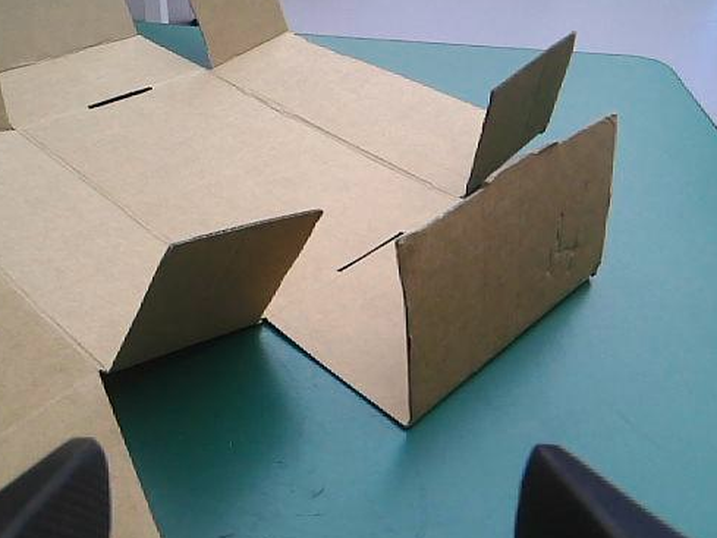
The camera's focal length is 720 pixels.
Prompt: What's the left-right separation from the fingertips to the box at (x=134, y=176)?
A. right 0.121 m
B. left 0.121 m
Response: B

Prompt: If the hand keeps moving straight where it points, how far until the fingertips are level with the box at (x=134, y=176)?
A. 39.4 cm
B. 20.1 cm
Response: A

